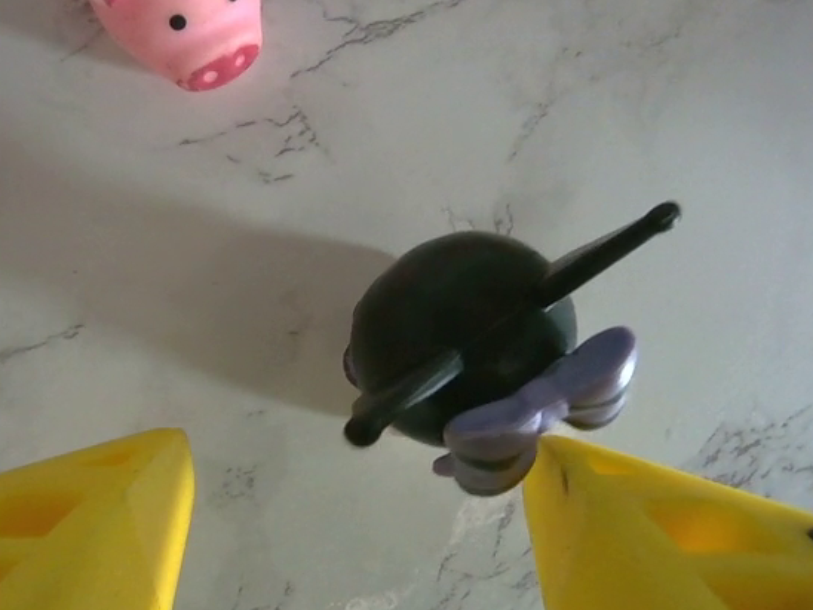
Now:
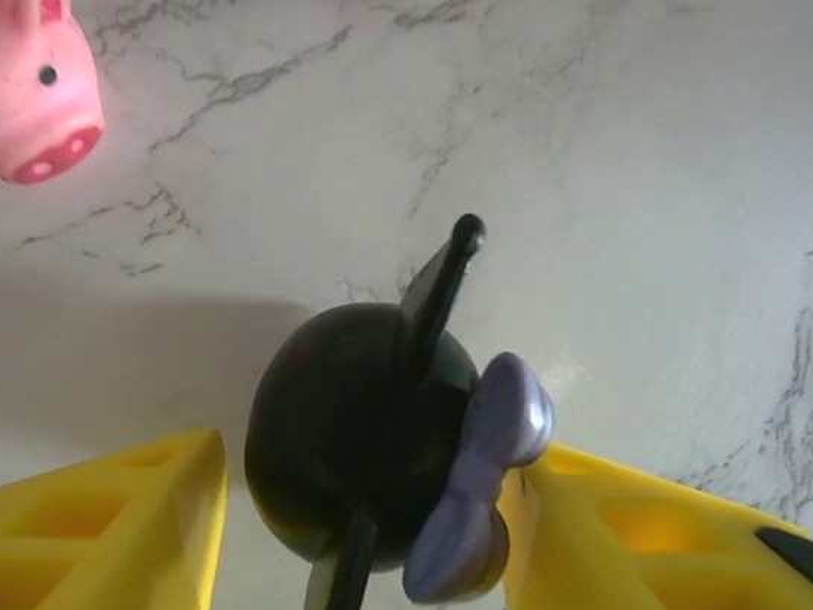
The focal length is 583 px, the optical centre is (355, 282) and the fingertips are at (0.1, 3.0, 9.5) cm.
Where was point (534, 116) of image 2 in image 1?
[629, 83]
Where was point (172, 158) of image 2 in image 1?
[309, 85]
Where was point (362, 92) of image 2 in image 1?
[477, 46]
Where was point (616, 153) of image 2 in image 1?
[702, 124]
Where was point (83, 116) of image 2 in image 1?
[251, 33]
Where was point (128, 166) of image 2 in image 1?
[271, 89]
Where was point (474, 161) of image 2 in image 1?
[570, 116]
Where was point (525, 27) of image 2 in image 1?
[627, 2]
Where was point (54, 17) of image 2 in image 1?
out of view
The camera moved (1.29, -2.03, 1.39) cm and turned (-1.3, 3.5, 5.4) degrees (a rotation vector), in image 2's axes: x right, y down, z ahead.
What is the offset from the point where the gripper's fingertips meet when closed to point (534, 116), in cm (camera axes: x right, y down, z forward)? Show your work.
Match in image 1: (629, 83)
Lens distortion: small
Corrected for the turn = (629, 83) rotated by (1.3, -3.5, -5.4) degrees = (569, 50)
Disparity in y = 50 - 116 = -66 px
Pixels from centre = 50 - 282 = -232 px
Depth = (focal length * move down - pixels from centre * move ahead) / disparity = (583 * (-2.03) - (-232) * 1.39) / (-66) = (-1183.49 - (-322.48)) / (-66) = -861.01 / (-66) = 13.0 cm
Right of the camera = (x - centre x) * depth / focal length = (534 - 355) * 13.0 / 583 = 4.0 cm
Down from the camera = (y - centre y) * depth / focal length = (116 - 282) * 13.0 / 583 = -3.7 cm
From the fingertips = (right, down, depth) - fingertips = (4.0, -3.7, 13.0) - (0.1, 3.0, 9.5) = (3.9, -6.7, 3.5) cm
Is that point where the fingertips would close? no
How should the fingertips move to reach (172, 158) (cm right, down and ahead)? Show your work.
Match in image 1: (309, 85)
Lens distortion: small
Corrected for the turn = (309, 85) rotated by (1.3, -3.5, -5.4) degrees = (253, 76)
Disparity in y = 76 - 158 = -82 px
Pixels from centre = 76 - 282 = -206 px
Depth = (focal length * move down - pixels from centre * move ahead) / disparity = (583 * (-2.03) - (-206) * 1.39) / (-82) = (-1183.49 - (-286.34)) / (-82) = -897.15 / (-82) = 10.9 cm
Right of the camera = (x - centre x) * depth / focal length = (172 - 355) * 10.9 / 583 = -3.4 cm
Down from the camera = (y - centre y) * depth / focal length = (158 - 282) * 10.9 / 583 = -2.3 cm
From the fingertips = (right, down, depth) - fingertips = (-3.4, -2.3, 10.9) - (0.1, 3.0, 9.5) = (-3.5, -5.3, 1.4) cm
Is that point where the fingertips would close? no
